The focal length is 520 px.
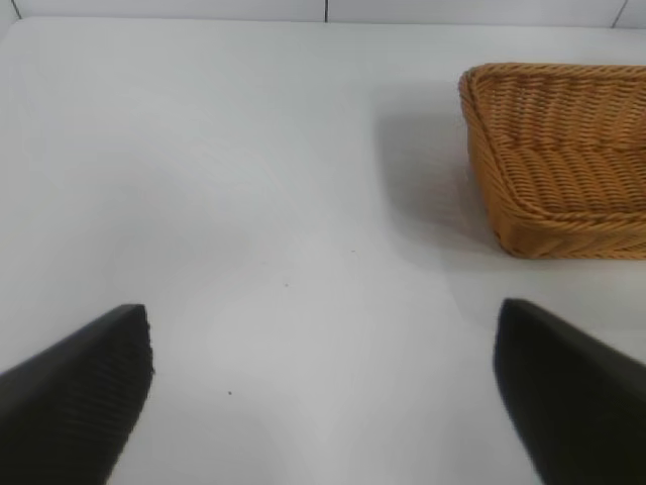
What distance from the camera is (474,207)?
1.617ft

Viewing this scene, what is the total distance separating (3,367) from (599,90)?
1.813 ft

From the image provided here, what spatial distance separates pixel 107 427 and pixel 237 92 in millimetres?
517

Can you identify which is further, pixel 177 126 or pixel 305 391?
pixel 177 126

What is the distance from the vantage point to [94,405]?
0.10 metres

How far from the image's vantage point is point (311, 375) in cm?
38.3

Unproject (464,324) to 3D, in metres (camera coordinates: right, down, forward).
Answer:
(0.107, 0.076, 0.415)

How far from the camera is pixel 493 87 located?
49.4 centimetres

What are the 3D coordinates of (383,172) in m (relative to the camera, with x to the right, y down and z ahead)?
(0.053, -0.056, 0.515)

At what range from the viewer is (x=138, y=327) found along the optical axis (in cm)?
11.7

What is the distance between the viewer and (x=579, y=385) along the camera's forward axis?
90 mm

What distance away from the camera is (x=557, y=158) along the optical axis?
51.6 centimetres

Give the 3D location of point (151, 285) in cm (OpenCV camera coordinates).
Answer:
(-14.3, 4.6, 42.3)

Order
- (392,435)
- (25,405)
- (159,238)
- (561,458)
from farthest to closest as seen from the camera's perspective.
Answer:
(159,238)
(392,435)
(561,458)
(25,405)

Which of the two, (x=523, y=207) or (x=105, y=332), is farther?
(x=523, y=207)

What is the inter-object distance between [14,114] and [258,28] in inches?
11.66

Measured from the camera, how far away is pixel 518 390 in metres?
0.11

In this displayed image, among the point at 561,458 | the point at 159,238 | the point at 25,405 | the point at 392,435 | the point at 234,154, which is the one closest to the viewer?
the point at 25,405

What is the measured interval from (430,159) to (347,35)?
0.758ft

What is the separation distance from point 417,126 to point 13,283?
0.40 metres

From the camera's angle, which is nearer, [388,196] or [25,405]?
[25,405]

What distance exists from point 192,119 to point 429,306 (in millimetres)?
312

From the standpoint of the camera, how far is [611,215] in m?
0.37
